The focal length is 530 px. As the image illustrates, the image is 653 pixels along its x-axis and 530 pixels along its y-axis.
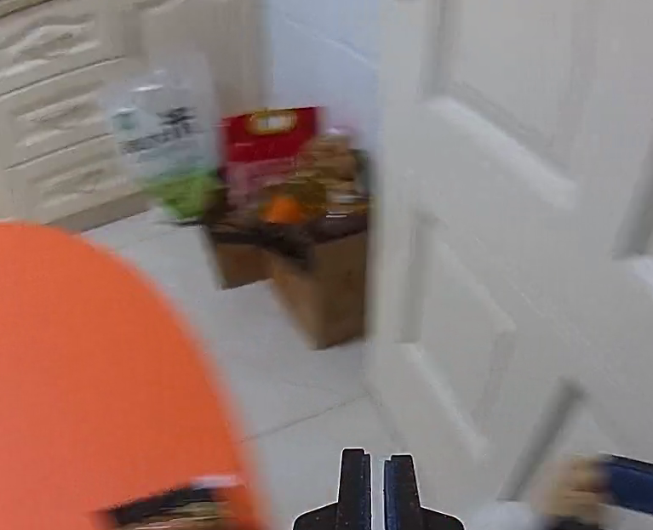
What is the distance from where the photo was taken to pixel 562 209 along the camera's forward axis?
45.3 centimetres

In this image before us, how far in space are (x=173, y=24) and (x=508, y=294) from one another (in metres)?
1.246

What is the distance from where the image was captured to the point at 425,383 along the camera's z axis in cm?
85.9

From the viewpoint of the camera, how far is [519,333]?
0.573 meters

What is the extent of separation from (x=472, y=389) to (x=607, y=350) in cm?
29.8

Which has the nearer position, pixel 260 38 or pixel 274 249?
pixel 274 249

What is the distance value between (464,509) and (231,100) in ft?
4.256

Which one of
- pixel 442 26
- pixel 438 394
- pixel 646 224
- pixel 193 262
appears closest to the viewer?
pixel 646 224

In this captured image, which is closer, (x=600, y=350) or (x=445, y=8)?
(x=600, y=350)

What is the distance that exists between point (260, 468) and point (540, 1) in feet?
2.968

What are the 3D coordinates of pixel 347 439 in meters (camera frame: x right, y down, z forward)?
(0.040, 0.344, 1.028)

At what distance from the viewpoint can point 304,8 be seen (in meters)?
1.194

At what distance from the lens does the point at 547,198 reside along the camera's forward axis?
0.472 metres

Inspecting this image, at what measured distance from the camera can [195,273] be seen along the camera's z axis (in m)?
1.437

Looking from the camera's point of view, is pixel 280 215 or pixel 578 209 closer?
pixel 578 209

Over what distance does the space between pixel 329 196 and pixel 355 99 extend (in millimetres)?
214

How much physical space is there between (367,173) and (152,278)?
0.671m

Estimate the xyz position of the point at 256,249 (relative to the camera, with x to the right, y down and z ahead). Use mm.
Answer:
(-176, -40, 1361)

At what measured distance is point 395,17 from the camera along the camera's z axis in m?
0.632

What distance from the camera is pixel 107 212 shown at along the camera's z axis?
1622 millimetres

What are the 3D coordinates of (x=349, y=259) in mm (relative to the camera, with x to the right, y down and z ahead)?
(47, -10, 1109)

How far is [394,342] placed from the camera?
0.946 metres

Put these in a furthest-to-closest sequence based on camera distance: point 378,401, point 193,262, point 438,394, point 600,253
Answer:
1. point 193,262
2. point 378,401
3. point 438,394
4. point 600,253
